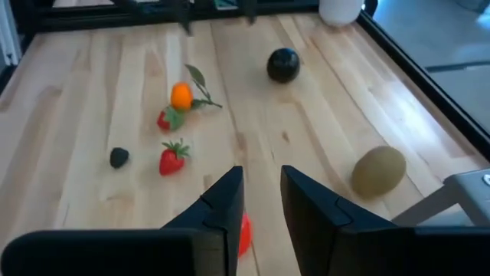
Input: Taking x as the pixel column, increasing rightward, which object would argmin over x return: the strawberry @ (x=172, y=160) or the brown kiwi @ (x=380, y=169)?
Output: the strawberry
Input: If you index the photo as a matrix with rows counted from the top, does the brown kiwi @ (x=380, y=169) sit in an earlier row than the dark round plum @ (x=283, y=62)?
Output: no
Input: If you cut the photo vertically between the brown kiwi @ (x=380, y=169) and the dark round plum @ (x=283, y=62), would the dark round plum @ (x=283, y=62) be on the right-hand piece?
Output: no
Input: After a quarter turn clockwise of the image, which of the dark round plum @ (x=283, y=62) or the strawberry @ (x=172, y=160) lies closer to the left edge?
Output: the strawberry
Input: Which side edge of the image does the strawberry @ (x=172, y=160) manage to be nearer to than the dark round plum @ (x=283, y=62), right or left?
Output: left
